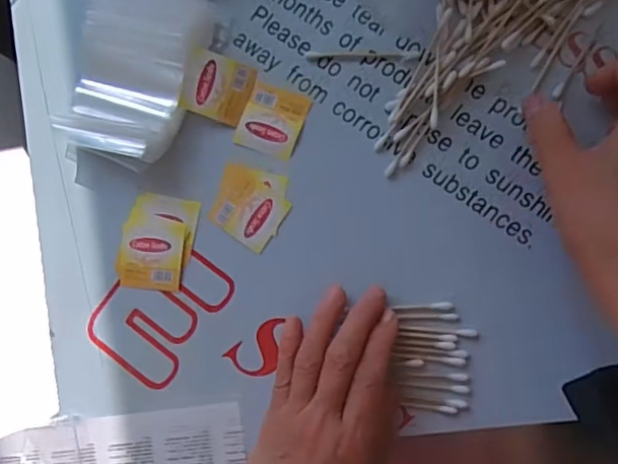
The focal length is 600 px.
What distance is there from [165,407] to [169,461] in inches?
1.40

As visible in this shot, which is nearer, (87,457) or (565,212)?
(565,212)

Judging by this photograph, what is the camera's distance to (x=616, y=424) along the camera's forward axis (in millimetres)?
297

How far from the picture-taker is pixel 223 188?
1.281ft

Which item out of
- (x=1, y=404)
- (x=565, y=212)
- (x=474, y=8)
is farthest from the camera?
(x=1, y=404)

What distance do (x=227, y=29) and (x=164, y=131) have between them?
0.260 feet

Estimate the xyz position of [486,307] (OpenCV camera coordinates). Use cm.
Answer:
(11.0, 4.7, 38.1)

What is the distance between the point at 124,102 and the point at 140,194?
6.0cm

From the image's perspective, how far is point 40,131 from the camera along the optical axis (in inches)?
16.11

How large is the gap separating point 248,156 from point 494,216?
0.518 feet

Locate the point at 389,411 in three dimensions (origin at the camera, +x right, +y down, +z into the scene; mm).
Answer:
(47, 105, 350)

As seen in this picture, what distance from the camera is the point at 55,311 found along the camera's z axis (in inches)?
15.63

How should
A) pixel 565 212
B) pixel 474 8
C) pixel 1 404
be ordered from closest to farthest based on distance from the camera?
pixel 565 212 → pixel 474 8 → pixel 1 404

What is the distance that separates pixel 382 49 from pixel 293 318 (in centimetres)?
17.7

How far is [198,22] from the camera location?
0.388 meters

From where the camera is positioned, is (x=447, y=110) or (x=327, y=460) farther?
(x=447, y=110)

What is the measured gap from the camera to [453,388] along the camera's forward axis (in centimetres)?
36.9

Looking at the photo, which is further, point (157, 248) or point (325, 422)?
point (157, 248)

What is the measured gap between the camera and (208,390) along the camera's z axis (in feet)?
1.259

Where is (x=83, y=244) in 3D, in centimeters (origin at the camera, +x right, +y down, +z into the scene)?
(-15.4, 0.8, 40.2)

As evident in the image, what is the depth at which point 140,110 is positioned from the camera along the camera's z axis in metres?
0.386

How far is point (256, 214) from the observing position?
1.272 ft

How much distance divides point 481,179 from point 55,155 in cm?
28.0
